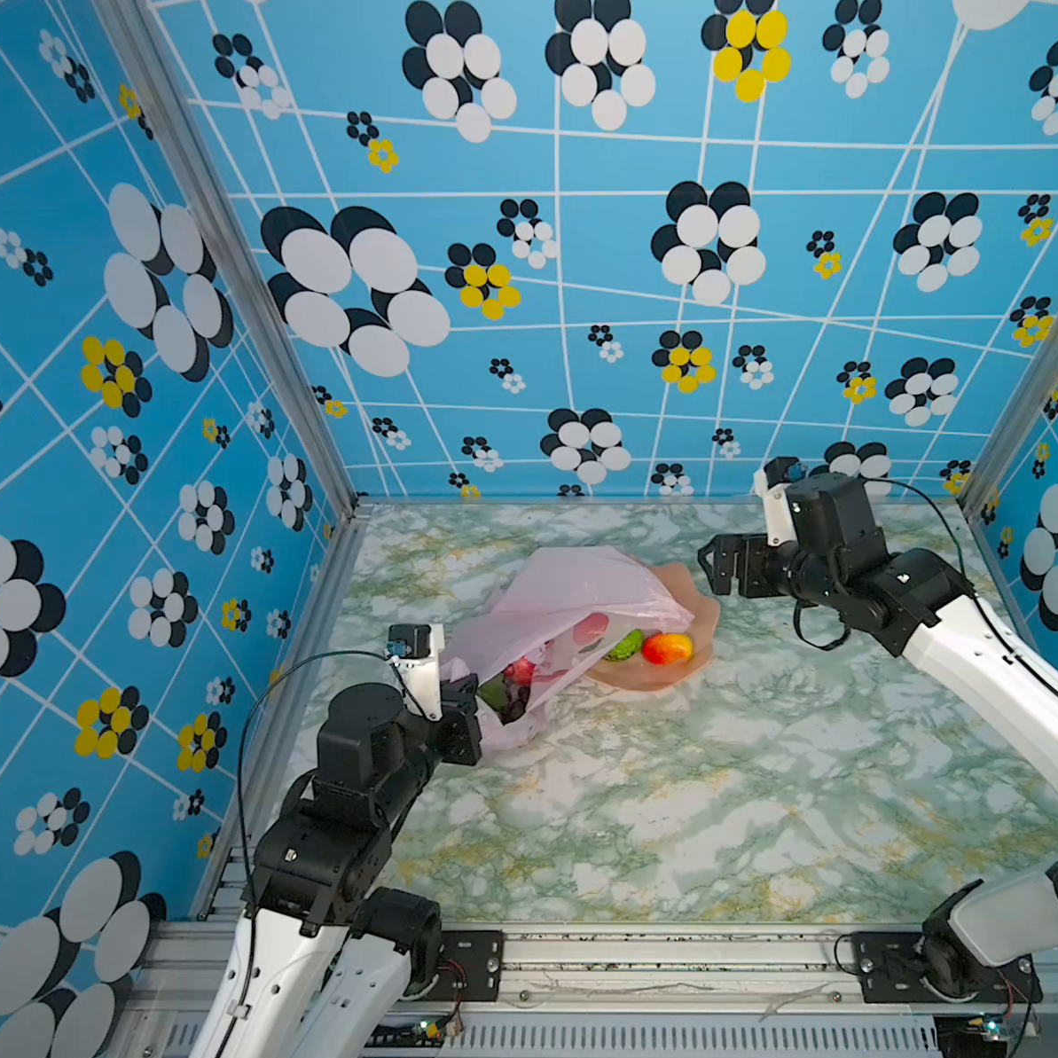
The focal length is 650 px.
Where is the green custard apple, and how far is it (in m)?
(630, 643), 0.964 m
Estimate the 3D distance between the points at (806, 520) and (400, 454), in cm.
84.4
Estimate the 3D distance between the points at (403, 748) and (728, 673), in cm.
57.4
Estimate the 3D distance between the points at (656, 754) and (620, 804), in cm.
8.7
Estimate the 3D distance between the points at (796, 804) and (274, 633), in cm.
83.2
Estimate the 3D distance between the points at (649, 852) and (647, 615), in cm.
30.7
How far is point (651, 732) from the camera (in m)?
0.941
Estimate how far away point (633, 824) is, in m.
0.862
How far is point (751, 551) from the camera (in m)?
0.676
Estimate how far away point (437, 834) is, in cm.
85.6
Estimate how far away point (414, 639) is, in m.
0.597
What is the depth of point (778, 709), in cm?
96.5
